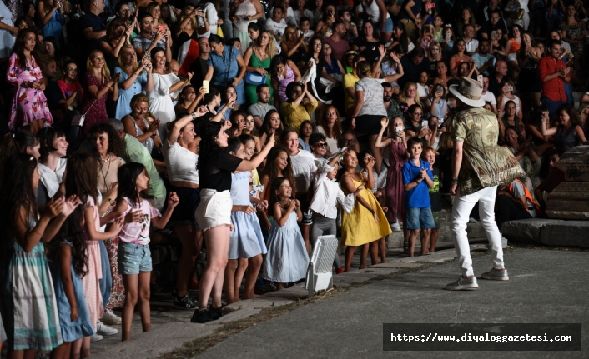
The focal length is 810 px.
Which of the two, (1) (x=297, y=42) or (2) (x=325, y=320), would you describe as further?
(1) (x=297, y=42)

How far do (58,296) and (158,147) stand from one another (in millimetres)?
4462

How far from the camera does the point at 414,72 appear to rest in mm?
14227

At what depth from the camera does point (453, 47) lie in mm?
15195

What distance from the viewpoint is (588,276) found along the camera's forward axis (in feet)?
23.7

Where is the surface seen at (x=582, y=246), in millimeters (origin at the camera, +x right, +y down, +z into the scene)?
(3175, 735, 8906)

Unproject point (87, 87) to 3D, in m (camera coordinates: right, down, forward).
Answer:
(-2.53, -1.12, 9.86)

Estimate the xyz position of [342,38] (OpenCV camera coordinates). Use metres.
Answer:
(0.86, -2.53, 14.52)

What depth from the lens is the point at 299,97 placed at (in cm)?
1181

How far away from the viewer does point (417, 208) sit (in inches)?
394

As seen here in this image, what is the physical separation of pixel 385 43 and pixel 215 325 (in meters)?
10.0

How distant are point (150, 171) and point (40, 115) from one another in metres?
2.13

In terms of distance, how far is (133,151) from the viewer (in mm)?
8195

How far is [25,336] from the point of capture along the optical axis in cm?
507

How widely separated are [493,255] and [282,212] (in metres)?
2.18

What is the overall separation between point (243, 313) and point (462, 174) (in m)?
2.31

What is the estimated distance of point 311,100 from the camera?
1224cm

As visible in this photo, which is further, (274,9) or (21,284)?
(274,9)

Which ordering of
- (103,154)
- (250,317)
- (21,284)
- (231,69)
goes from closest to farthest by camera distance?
(21,284), (250,317), (103,154), (231,69)

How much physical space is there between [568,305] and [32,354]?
382 centimetres

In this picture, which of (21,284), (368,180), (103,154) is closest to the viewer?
(21,284)

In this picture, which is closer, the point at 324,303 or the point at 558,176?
the point at 324,303

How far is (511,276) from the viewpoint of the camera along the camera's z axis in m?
7.34
